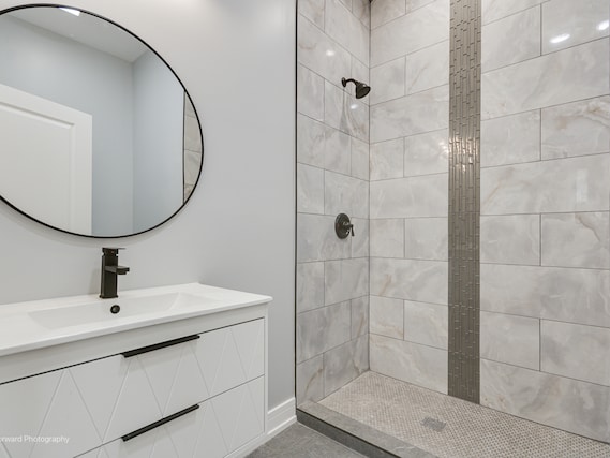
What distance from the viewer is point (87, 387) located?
81 cm

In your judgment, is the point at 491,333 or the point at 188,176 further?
the point at 491,333

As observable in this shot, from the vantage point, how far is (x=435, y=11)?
2336 millimetres

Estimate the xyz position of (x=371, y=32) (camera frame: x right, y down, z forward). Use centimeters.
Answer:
(51, -151, 266)

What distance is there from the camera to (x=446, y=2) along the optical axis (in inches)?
90.4

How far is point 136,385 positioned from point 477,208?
2.05m

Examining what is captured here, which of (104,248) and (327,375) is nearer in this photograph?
(104,248)

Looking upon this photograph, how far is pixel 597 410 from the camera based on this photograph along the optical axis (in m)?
1.80

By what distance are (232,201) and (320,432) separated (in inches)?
53.4

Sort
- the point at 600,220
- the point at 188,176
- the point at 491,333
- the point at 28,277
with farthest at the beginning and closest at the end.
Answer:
the point at 491,333
the point at 600,220
the point at 188,176
the point at 28,277

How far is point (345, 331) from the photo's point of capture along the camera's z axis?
240 centimetres

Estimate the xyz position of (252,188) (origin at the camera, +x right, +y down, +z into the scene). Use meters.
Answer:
(-0.28, -0.21, 1.78)

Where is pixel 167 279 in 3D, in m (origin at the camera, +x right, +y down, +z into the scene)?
(-0.58, 0.21, 1.42)

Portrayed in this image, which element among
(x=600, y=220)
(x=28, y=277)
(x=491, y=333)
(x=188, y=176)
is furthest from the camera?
(x=491, y=333)

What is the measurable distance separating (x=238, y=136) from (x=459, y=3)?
1.73m

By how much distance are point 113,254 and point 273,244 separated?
0.88 m

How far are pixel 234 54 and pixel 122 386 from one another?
1.52 metres

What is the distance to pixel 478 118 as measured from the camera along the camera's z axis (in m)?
2.17

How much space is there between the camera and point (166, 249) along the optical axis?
4.65 ft

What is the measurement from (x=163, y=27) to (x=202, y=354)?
131cm

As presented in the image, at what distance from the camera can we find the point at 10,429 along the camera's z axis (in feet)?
2.30

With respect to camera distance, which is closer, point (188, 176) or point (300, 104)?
point (188, 176)

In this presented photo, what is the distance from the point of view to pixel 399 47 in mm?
2510
